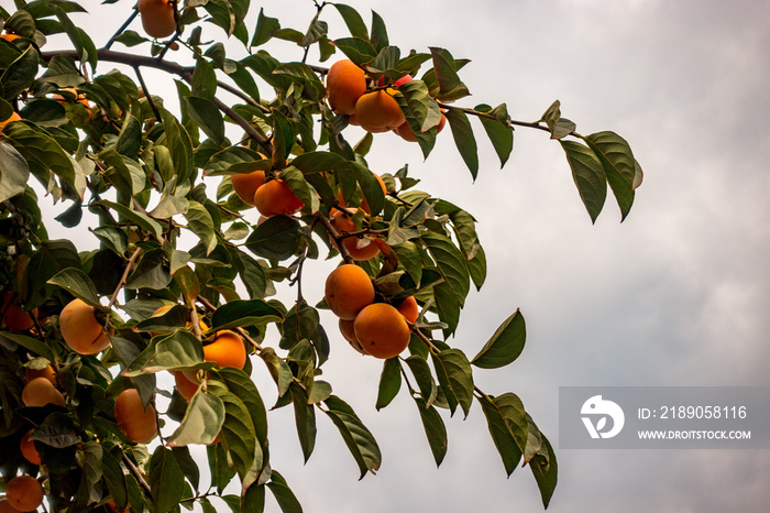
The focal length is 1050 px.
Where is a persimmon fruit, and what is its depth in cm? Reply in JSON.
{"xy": [349, 291], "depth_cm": 126.7}
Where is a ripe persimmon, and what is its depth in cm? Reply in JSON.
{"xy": [382, 330], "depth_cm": 123.6}
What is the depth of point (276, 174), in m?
1.287
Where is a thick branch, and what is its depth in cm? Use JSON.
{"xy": [173, 71], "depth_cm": 148.4}
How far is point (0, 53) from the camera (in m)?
1.292
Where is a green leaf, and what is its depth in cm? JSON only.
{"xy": [237, 430], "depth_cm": 103.3}
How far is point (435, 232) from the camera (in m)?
1.337
